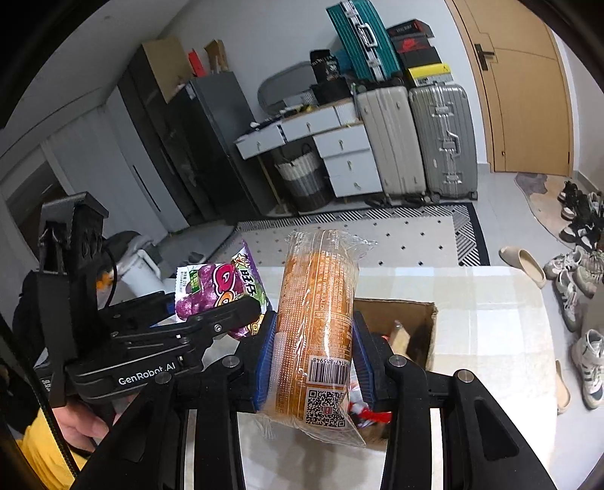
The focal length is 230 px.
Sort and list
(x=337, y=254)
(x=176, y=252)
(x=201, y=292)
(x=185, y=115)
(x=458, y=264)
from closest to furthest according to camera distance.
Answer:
1. (x=337, y=254)
2. (x=201, y=292)
3. (x=458, y=264)
4. (x=185, y=115)
5. (x=176, y=252)

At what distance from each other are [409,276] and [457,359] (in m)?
0.198

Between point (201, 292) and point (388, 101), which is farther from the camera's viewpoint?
point (388, 101)

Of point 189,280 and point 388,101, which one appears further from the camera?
point 388,101

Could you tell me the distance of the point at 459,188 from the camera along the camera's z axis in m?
1.277

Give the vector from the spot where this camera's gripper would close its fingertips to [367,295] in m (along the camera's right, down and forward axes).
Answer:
(0.104, 0.030, 0.305)

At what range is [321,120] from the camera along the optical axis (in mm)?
1365

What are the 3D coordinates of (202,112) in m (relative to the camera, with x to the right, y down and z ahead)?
(-0.966, -1.311, 1.553)

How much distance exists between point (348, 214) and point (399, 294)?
4.661ft

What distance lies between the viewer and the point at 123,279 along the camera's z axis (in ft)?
2.613

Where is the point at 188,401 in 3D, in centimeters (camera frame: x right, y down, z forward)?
(-4.3, 4.9, 6.2)

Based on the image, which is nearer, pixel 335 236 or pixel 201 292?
pixel 335 236

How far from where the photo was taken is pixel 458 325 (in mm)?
309

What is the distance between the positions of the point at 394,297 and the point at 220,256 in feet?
6.177

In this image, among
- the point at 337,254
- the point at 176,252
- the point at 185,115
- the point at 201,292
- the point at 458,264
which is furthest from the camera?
the point at 176,252

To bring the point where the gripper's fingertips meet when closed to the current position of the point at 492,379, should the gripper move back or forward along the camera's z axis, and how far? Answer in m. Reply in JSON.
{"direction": "forward", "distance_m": 0.088}

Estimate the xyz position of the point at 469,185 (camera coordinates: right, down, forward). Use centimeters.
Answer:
(104.8, -50.7, 123.2)

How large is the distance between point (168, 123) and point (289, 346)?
2.721 metres

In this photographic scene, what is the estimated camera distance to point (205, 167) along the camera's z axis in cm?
205.3

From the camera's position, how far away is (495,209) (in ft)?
3.808

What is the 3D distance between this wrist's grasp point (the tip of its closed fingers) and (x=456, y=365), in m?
0.270

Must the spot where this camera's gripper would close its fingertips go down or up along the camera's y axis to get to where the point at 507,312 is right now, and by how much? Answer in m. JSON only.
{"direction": "down", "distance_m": 0.048}

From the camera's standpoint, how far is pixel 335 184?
1.713 meters

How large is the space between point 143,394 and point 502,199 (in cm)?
188.5

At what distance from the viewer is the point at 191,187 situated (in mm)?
2397

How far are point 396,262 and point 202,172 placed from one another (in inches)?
82.00

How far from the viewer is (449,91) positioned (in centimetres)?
88.2
